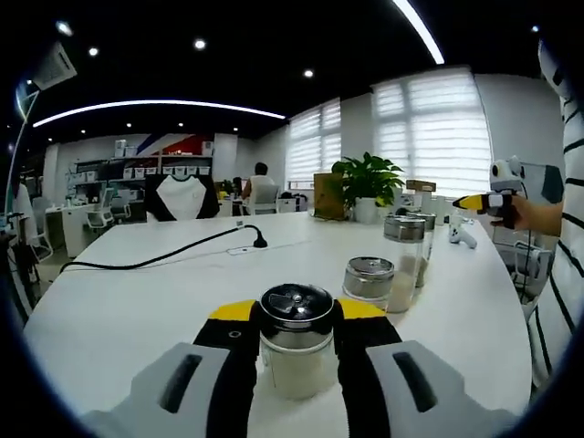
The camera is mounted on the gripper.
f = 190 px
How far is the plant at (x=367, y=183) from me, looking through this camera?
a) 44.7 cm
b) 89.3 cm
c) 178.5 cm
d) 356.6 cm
b
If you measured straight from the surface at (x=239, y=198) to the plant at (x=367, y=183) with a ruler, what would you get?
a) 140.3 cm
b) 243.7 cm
b
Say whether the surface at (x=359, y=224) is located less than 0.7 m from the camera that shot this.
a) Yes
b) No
b
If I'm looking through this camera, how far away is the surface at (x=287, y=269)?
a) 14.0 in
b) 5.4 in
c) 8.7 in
a
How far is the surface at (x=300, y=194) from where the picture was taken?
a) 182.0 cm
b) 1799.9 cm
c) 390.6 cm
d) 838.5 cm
c
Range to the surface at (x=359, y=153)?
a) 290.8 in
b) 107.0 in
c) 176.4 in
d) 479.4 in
b
